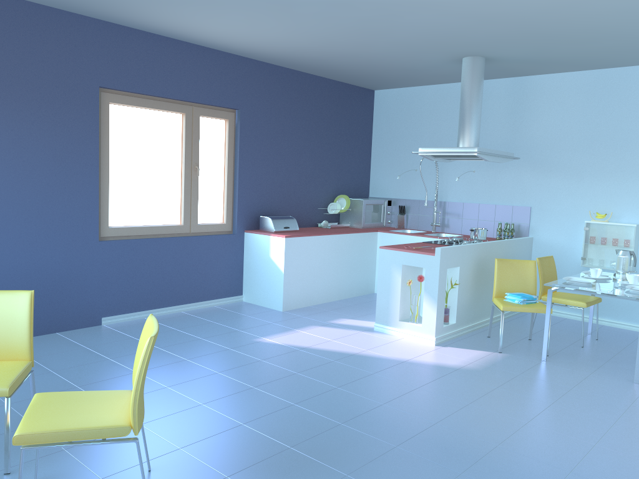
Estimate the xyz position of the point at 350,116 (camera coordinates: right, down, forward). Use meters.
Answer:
(0.38, -1.52, 6.87)

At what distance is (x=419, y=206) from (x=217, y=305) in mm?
2782

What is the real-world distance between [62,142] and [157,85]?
1.00 meters

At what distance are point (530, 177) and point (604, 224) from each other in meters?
0.93

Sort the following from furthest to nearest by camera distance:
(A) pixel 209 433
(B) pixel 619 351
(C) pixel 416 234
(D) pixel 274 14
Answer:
(C) pixel 416 234, (B) pixel 619 351, (D) pixel 274 14, (A) pixel 209 433

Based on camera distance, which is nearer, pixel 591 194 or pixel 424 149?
pixel 424 149

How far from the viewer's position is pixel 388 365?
396cm

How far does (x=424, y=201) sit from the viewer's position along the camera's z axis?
22.2ft

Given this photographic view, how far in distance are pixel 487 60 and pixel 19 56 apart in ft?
13.0

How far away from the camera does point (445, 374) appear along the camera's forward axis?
3.83 metres

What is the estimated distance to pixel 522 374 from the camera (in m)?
3.90

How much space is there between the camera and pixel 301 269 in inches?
221

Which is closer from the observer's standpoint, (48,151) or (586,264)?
(48,151)

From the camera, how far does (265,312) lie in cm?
538

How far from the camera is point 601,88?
5.40 m

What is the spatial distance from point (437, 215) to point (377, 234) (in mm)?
785

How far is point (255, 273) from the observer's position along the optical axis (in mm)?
5689

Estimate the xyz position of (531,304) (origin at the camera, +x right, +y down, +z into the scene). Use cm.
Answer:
(172, 52, 448)

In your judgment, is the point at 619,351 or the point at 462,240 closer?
the point at 619,351

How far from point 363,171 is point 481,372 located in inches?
149

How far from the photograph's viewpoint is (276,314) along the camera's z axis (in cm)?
535

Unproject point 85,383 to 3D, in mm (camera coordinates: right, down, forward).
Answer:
(-1434, 880, 3386)

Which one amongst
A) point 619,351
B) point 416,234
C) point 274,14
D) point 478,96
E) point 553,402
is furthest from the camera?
point 416,234
